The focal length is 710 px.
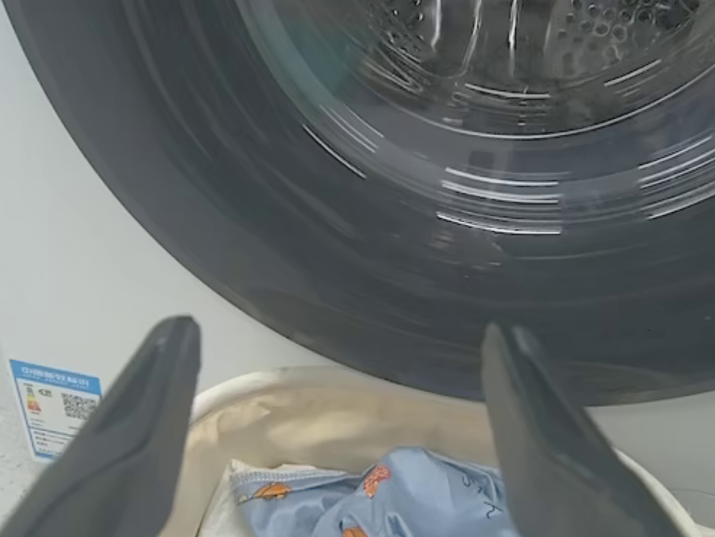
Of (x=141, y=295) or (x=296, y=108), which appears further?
(x=141, y=295)

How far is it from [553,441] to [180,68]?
0.301 m

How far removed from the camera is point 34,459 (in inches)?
22.63

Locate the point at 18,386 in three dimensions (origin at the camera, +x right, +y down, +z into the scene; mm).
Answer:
(-245, 85, 516)

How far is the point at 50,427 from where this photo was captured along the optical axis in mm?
542

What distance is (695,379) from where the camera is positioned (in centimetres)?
36.3

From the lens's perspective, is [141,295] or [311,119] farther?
[141,295]

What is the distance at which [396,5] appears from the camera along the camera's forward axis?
1.162 feet

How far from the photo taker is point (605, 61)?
353 mm

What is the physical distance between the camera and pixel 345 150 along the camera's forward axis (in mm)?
366

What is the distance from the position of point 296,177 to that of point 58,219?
154 millimetres

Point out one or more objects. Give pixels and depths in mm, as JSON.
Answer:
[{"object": "washing machine", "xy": [15, 251], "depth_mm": 436}]

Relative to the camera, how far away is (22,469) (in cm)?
59.5

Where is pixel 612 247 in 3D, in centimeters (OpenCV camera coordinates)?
(12.5, -1.0, 35.3)

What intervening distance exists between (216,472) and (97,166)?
20.0 cm

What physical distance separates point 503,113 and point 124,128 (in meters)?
0.191

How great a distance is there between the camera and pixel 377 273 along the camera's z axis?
14.56 inches
